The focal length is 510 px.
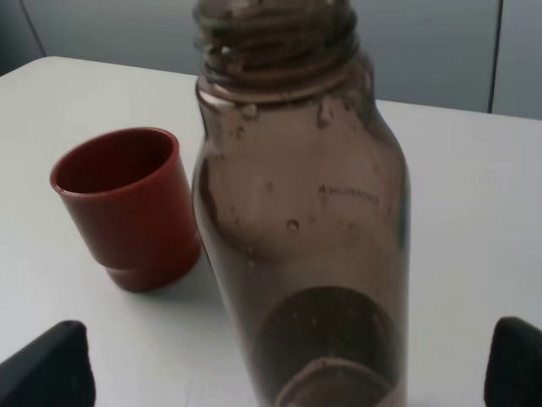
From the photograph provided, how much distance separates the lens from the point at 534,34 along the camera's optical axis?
20.89 inches

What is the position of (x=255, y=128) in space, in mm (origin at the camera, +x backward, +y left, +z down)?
(-121, 3, -19)

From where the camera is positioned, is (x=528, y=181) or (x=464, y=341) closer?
(x=464, y=341)

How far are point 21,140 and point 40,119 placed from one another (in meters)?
0.04

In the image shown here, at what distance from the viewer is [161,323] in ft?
1.08

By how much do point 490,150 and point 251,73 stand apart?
0.36 meters

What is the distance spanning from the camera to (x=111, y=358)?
314mm

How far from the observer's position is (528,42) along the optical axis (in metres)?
0.54

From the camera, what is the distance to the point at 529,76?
0.56 metres

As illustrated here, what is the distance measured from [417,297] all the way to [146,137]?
0.21m

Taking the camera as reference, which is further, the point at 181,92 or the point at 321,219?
the point at 181,92

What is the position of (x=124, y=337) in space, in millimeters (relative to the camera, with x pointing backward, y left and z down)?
(-326, 92, 82)

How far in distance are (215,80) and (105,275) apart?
28.6 cm

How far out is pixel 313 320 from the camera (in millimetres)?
157

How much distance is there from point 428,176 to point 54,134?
1.311 ft

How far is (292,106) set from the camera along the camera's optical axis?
119 millimetres

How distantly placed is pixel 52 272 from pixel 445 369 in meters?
0.28

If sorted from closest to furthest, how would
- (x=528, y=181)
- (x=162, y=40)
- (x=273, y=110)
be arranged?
(x=273, y=110) < (x=528, y=181) < (x=162, y=40)

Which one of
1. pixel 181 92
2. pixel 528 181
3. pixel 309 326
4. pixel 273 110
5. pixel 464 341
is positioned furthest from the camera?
pixel 181 92

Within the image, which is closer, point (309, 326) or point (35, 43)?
point (309, 326)

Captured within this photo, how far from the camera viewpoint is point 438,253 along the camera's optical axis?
340 mm

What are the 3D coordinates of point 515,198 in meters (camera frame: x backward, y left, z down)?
(-0.371, -0.177, -0.006)

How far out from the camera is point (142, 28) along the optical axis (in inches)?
32.97
